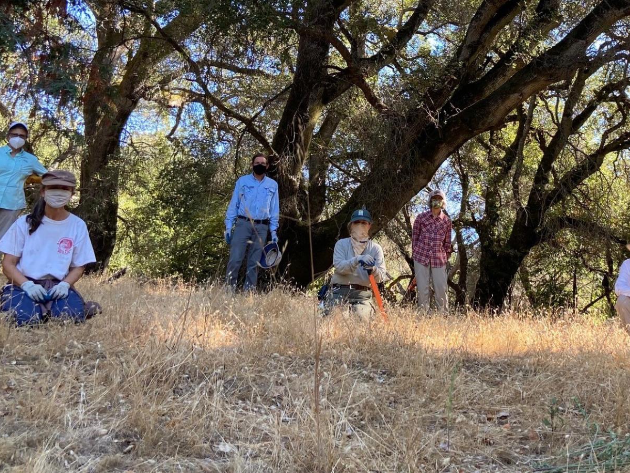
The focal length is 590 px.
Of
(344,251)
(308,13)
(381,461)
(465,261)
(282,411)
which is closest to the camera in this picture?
(381,461)

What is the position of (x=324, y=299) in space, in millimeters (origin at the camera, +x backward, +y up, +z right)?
(-6316, -672, 99)

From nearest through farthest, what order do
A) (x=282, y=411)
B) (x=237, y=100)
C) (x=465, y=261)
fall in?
(x=282, y=411) < (x=237, y=100) < (x=465, y=261)

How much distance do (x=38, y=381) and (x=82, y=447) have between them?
691 millimetres

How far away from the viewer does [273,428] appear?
282 cm

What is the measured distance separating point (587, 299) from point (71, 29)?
13.6 m

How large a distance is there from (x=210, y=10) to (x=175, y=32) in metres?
2.25

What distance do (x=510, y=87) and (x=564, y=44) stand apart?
2.98 ft

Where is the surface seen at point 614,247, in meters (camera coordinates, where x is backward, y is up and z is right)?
(-10.74, -0.21, 5.50)

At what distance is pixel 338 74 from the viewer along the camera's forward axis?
31.0ft

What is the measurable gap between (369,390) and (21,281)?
2.78m

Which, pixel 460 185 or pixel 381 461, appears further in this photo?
pixel 460 185

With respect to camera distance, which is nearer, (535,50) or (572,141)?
(535,50)

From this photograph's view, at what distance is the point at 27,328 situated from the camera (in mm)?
4118

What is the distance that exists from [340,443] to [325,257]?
23.1ft

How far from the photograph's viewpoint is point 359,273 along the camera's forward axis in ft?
20.7

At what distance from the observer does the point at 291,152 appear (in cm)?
953

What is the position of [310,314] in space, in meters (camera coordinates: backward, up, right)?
(-5.19, -0.69, -0.04)

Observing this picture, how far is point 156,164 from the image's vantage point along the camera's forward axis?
43.0 feet

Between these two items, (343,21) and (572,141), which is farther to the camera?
(572,141)

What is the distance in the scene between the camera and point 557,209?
446 inches

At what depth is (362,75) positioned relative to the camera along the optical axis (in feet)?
29.1

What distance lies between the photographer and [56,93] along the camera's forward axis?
571 centimetres
